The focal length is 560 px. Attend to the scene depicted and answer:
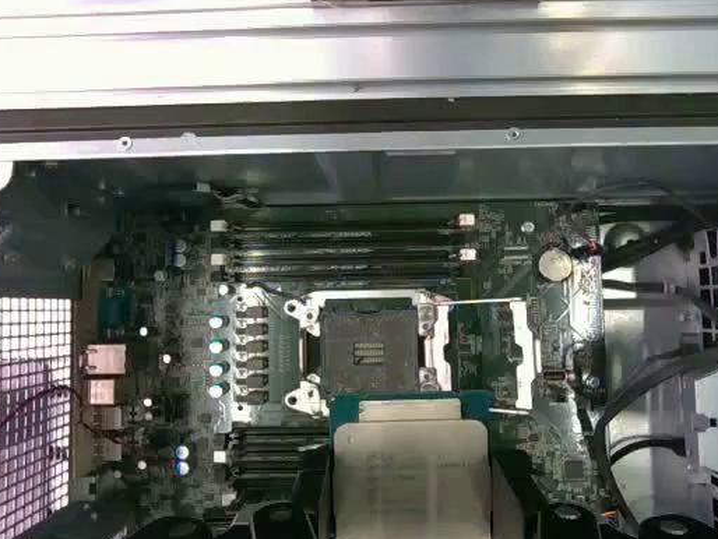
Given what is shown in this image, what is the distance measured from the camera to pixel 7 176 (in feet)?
0.678

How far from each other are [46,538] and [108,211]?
169mm

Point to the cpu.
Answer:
[411, 493]

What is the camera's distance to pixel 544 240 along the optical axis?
0.337 metres

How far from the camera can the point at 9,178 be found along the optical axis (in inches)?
8.14

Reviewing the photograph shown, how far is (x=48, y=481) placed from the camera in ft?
0.947

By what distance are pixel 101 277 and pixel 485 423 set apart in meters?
0.253

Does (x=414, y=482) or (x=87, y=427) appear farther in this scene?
(x=87, y=427)

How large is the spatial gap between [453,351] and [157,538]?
24.9 cm

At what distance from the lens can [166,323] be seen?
0.346 metres

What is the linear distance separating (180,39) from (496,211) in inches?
9.73

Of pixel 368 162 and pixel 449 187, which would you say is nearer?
pixel 368 162

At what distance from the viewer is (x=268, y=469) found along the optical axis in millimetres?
335

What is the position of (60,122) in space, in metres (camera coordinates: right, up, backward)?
(-0.107, 0.053, -0.201)

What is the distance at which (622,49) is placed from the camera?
36.5 cm

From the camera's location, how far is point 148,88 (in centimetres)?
38.1

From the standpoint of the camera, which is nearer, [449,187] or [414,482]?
[414,482]

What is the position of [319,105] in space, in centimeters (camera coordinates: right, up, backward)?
(-1.4, 5.8, -19.6)
